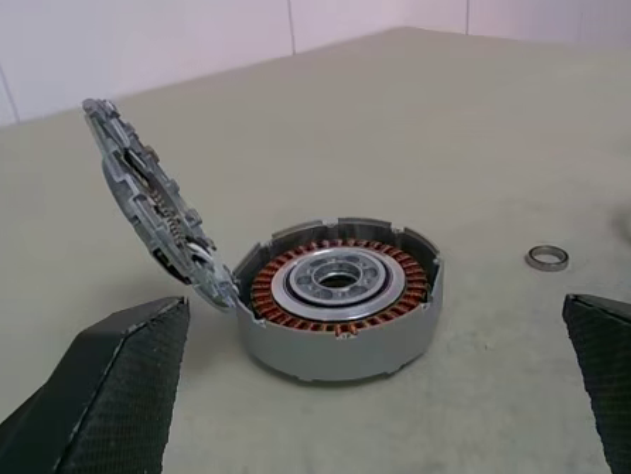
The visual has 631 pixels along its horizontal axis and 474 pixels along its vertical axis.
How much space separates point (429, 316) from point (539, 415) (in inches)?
1.95

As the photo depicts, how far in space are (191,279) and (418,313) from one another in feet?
0.259

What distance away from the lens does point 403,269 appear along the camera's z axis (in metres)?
0.218

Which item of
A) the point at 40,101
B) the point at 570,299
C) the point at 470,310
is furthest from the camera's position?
the point at 40,101

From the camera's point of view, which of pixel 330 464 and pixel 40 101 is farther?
pixel 40 101

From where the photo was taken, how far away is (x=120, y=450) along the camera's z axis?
6.9 cm

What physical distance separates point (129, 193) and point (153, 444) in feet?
0.352

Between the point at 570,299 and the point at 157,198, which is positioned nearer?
the point at 570,299

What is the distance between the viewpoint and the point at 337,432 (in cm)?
17.6

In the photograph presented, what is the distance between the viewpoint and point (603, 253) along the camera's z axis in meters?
0.252

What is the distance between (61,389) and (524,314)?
19.4 centimetres

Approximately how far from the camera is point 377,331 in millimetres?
186

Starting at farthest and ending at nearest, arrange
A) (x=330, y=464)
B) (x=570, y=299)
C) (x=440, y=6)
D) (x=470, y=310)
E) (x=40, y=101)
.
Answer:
1. (x=440, y=6)
2. (x=40, y=101)
3. (x=470, y=310)
4. (x=330, y=464)
5. (x=570, y=299)

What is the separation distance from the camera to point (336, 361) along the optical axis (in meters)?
0.189

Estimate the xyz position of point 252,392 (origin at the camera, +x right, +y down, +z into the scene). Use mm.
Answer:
(-23, 56, 196)

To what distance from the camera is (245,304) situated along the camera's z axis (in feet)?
0.712

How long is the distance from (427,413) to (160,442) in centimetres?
11.7

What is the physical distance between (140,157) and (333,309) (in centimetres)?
8.4

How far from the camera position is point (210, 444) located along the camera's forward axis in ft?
0.573

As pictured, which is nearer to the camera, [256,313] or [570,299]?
[570,299]

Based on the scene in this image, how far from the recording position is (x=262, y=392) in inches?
7.70

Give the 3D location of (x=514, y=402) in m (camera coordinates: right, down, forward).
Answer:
(0.065, 0.055, 0.179)

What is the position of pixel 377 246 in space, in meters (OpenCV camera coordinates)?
(0.026, 0.004, 0.234)
